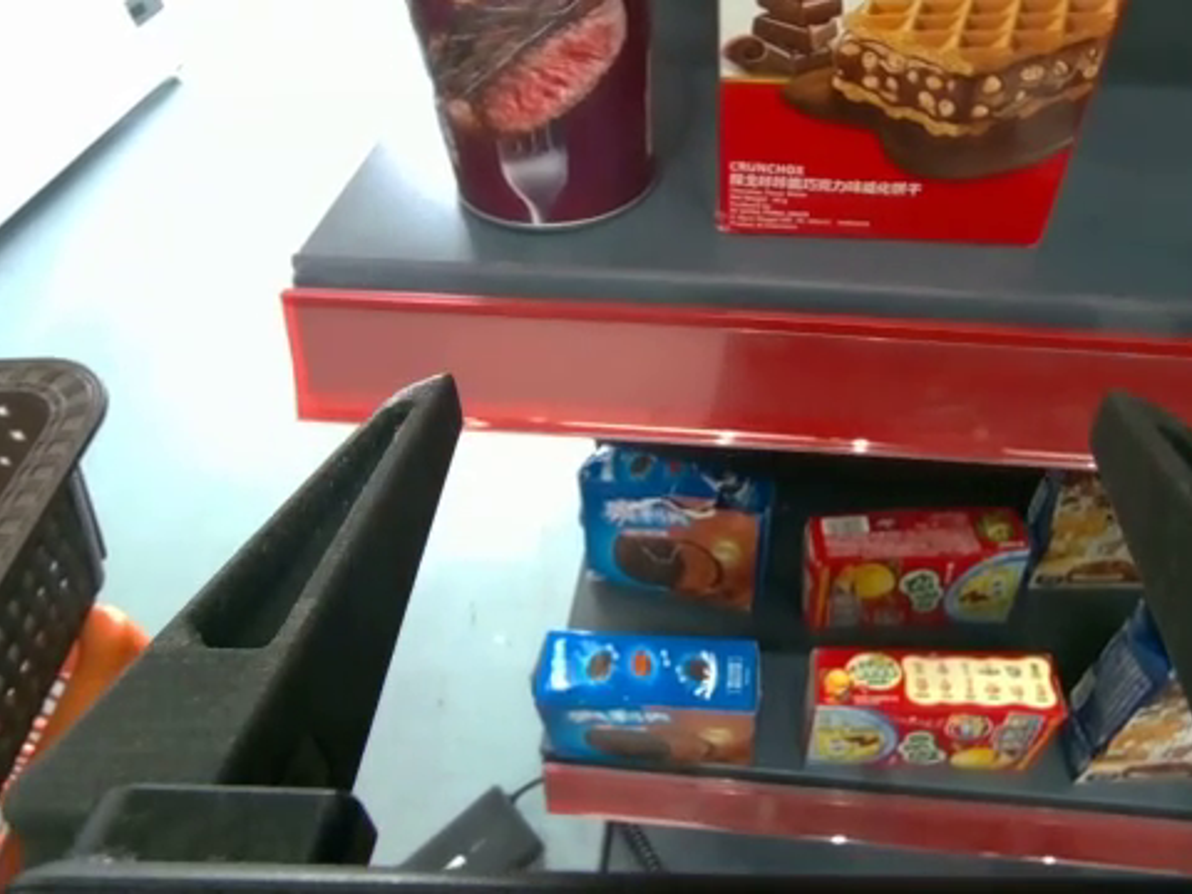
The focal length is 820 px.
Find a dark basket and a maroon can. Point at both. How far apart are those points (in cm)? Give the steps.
Dark basket: pixel (11, 410), depth ≈ 29.4 cm
Maroon can: pixel (537, 60), depth ≈ 21.7 cm
Offset in the image plane ≈ 22.6 cm
Depth offset = 29.4 − 21.7 = 7.7 cm
Straight-line distance = √(offset in the image plane² + depth offset²) = √(22.6² + 7.7²) = 23.9 cm
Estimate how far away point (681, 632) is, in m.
0.60
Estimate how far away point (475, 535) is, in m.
1.20
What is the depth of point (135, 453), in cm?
131.8
